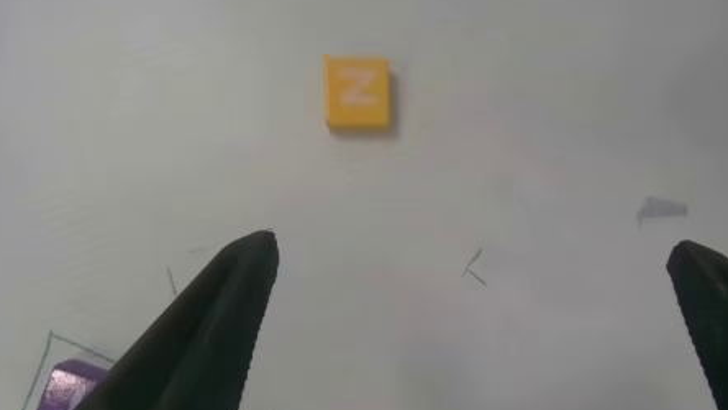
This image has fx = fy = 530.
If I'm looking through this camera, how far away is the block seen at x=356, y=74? Close to 24 cm.
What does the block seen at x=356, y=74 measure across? It's about 3 cm across.
